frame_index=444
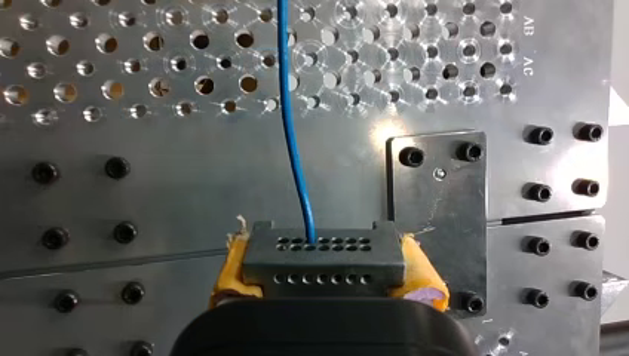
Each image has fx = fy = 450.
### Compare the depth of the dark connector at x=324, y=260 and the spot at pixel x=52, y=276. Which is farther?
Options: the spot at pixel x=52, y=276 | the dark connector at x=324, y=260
the spot at pixel x=52, y=276

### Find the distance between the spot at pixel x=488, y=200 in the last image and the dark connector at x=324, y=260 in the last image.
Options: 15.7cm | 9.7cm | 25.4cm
15.7cm

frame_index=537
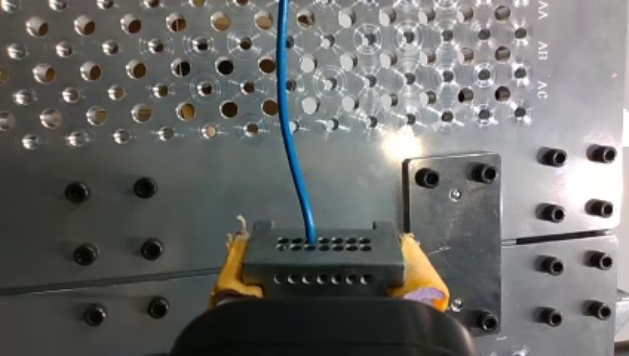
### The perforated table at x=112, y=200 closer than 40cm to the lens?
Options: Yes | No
Yes

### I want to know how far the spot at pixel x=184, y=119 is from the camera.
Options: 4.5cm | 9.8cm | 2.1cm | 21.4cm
21.4cm

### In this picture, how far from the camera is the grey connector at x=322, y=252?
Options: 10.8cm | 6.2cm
10.8cm

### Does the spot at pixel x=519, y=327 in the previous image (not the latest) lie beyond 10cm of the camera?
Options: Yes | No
Yes

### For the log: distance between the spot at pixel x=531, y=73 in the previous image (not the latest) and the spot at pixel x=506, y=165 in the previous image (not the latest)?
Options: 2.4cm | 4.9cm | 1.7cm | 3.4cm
4.9cm

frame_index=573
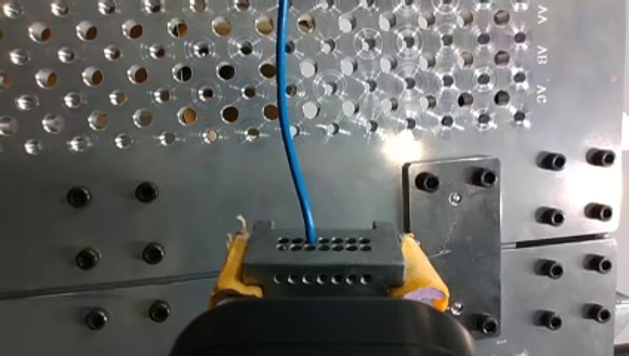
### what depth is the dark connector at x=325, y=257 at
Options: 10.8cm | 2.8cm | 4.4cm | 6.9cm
10.8cm

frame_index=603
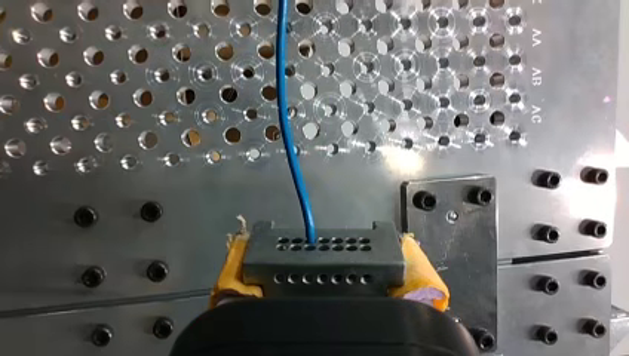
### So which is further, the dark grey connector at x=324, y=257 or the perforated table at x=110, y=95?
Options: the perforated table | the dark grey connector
the perforated table

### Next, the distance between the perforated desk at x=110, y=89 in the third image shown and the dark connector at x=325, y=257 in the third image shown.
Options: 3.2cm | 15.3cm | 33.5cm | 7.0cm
15.3cm

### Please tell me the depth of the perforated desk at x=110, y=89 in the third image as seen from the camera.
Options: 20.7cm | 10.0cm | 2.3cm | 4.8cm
20.7cm

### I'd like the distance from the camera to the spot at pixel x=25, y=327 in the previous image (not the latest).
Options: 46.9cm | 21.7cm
21.7cm

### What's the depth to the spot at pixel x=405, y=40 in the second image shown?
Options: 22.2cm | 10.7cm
22.2cm

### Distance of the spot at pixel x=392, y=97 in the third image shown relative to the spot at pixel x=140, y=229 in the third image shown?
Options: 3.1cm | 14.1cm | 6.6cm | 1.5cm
14.1cm

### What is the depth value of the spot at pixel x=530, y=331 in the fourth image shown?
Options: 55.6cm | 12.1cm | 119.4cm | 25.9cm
25.9cm

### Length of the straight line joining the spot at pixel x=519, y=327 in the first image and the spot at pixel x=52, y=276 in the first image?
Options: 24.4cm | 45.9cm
24.4cm

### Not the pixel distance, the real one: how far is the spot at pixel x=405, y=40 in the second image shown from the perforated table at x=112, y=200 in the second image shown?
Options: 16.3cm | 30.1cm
16.3cm

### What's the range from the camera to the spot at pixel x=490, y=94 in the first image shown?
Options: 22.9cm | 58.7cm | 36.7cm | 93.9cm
22.9cm

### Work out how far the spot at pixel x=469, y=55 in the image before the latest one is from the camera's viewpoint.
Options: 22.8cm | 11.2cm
22.8cm

